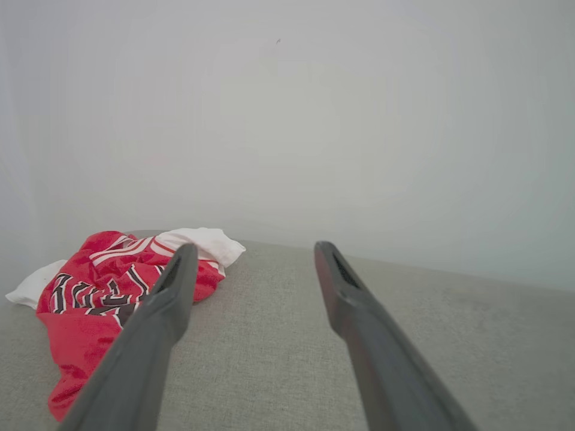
[request] how far apart the garment at pixel <97, 299> and point <165, 185>
Answer in inches.
[reply] 15.7 inches
[request] how far apart point <163, 57> and point <435, 77>
Answer in inches.
[reply] 20.3 inches
[request] how far apart point <432, 218> and point <148, 20>
Answer in inches.
[reply] 27.4 inches
